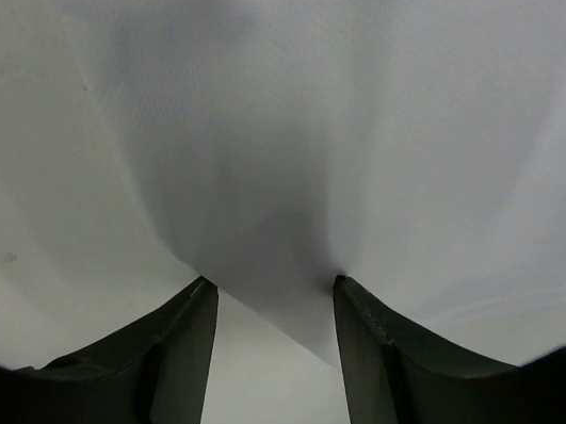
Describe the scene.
A pale grey or whitish piece of cloth fills much of the view, with soft folds and shadows. It lies over a plain light surface. Two black gripper fingers reach in from the bottom, and the picture is dim and a little blurry.
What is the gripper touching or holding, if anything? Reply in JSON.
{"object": "pale fabric", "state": "at or near the fingertips, firm grasp not clear"}
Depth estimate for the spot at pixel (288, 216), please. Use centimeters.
13.1
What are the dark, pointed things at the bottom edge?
They are the two black fingers of the gripper.
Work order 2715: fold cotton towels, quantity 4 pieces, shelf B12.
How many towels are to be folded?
The work order calls for 4 pieces.
